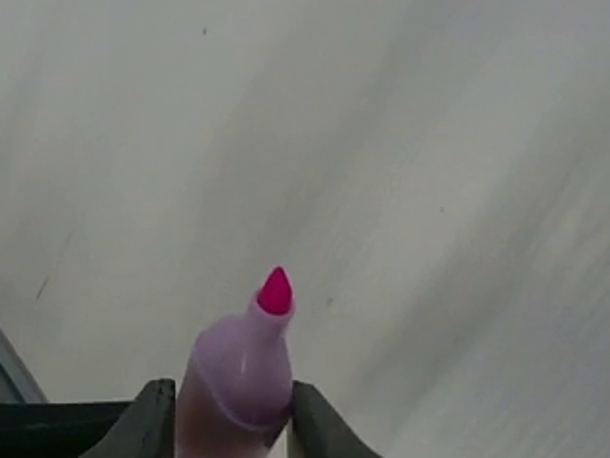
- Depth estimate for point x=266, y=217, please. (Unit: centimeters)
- Estimated at 30cm.
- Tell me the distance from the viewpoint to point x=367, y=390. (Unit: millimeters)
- 266mm or so.
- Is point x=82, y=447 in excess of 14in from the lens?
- No.
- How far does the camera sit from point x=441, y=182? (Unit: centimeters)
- Its depth is about 26cm.
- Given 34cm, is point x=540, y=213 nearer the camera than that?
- Yes.
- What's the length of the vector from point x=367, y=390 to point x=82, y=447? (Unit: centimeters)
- Somewhere around 14cm.
